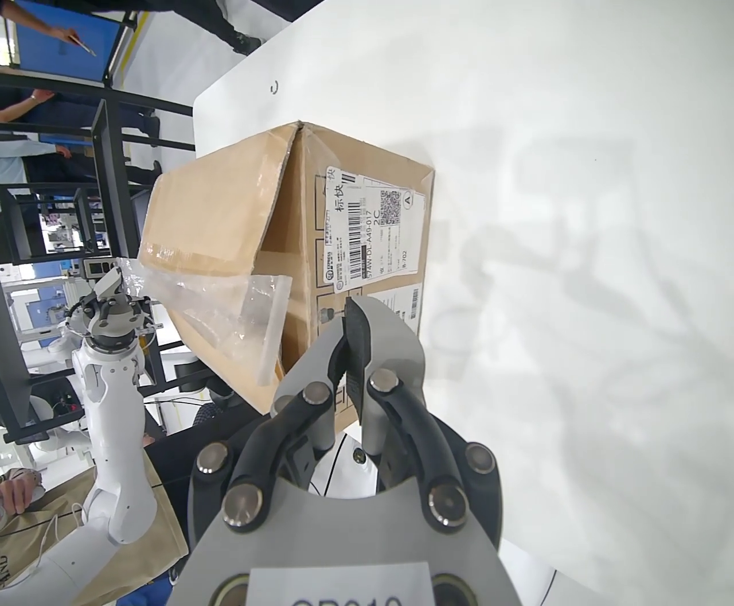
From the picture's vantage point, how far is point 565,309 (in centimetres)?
21.7

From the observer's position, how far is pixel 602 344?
0.205m

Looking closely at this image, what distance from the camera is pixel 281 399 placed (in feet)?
0.286

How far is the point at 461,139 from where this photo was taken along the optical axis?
243 millimetres

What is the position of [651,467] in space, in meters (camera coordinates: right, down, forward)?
(0.228, 0.125, 0.195)

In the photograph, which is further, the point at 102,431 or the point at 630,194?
the point at 102,431

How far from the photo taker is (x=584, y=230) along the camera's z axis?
197 mm

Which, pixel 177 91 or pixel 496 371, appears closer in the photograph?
pixel 496 371

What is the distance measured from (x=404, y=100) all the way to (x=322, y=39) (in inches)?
6.57

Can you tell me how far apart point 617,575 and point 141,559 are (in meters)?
0.812

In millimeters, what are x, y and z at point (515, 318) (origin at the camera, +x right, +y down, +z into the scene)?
(140, 12, 245)

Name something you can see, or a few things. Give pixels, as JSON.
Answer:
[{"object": "tape strip", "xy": [229, 310]}]

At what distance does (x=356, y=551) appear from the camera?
5.1 cm

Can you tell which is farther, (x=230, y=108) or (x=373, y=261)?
(x=230, y=108)

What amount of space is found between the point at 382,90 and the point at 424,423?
0.340m

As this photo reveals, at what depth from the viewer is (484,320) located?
0.870 ft

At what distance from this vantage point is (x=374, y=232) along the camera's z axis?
215 mm

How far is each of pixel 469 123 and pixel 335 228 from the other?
16.9 centimetres
